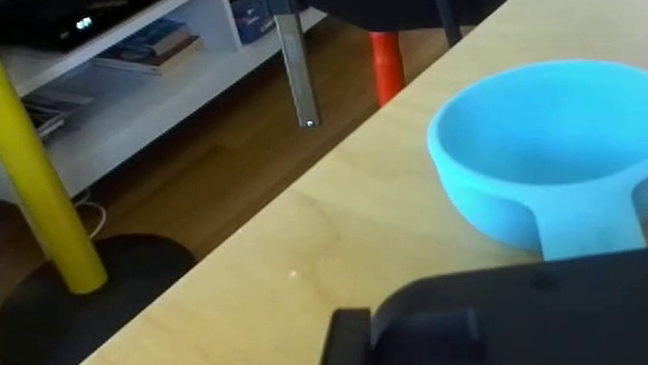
From where this photo was taken, how far away is point column 246, row 39? [centimeters] Round it. Say it as you would aloud.
One hundred eighty-seven centimetres.
the depth at point column 47, row 288? [centimeters] Round it. Say it as you would aloud.
One hundred forty-six centimetres.
For my depth test, please say which of point column 628, row 317 and point column 296, row 173 is the farther object.
Point column 296, row 173.
Find the real distance, not the image one, between point column 296, row 173 and point column 45, row 115. [centimeters] Round it. Say it as you would aloud.
Forty-eight centimetres.
